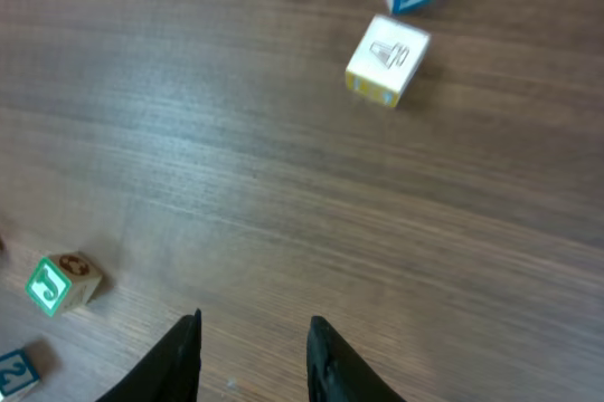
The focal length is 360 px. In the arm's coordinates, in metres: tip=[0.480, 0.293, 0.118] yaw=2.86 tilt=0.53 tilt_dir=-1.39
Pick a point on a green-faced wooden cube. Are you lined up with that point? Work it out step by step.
Green-faced wooden cube: pixel (64, 280)
Going straight down, the gripper lands at: (308, 267)
Offset right in the image ~ -0.153 m
Offset up in the image ~ -0.012 m
Image right, in the arm's axes = (cos(yaw), sin(yaw)) = (cos(2.86), sin(2.86)) = (-0.961, 0.278)
Image up, in the arm's axes = (-sin(yaw), cos(yaw)) = (-0.278, -0.961)
Move = offset right * image right + offset up * image up = -0.153 * (-0.961, 0.278) + (-0.012) * (-0.278, -0.961) = (0.150, -0.031) m
Target = tip + move = (0.480, 0.293) + (0.150, -0.031) = (0.630, 0.262) m
Length of the move = sqrt(0.150**2 + (-0.031)**2) = 0.153 m
Lined up (within 0.02 m)? 0.153 >= 0.02, so no
